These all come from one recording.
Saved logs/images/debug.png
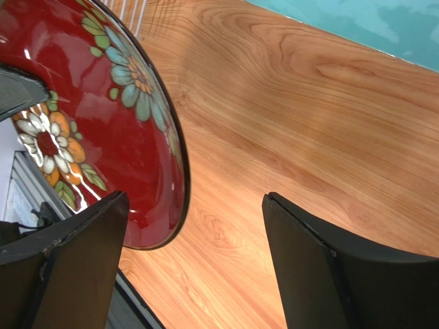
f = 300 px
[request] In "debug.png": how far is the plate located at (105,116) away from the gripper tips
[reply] approx 70mm
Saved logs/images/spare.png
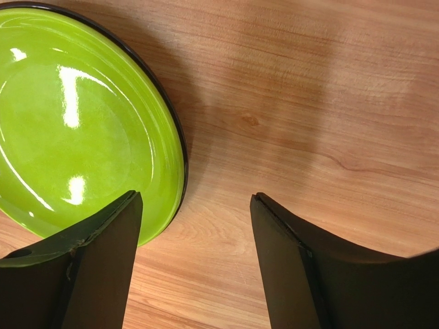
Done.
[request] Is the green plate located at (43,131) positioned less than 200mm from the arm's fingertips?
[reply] Yes.
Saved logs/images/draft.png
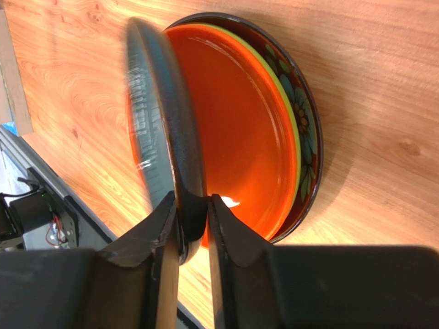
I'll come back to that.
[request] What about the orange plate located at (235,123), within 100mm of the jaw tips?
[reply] Yes.
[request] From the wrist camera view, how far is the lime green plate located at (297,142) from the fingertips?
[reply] Around 58mm, I'd say.
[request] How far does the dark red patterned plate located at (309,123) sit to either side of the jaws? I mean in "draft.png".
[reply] Approximately 57mm to the right.
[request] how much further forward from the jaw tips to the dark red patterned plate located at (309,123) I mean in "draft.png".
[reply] 25mm or so.
